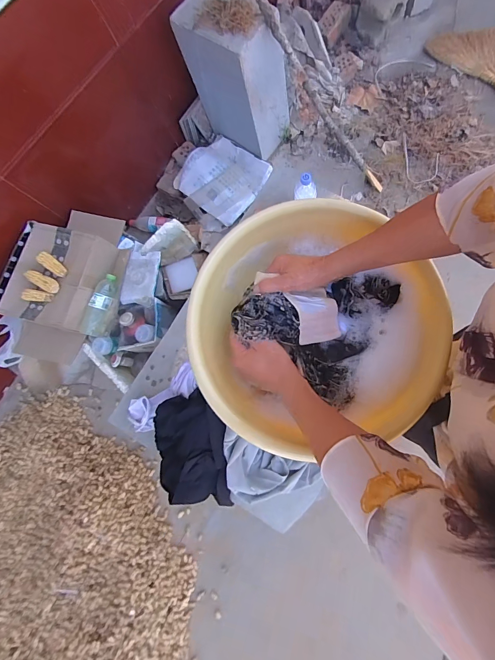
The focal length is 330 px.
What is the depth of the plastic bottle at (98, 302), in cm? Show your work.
Endpoints: (113, 275), (90, 337)
Physical size ≈ 22.6 cm
Size in the image = √((113 − 90)² + (337 − 275)²) = 66 px
Distance = focal length × physical size / size in the image = 330 × 22.6 / 66 = 113.0 cm
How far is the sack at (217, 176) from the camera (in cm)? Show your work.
Endpoints: (190, 154), (254, 200)
Physical size ≈ 38.5 cm
Size in the image = √((254 − 190)² + (200 − 154)²) = 79 px
Distance = focal length × physical size / size in the image = 330 × 38.5 / 79 = 160.8 cm
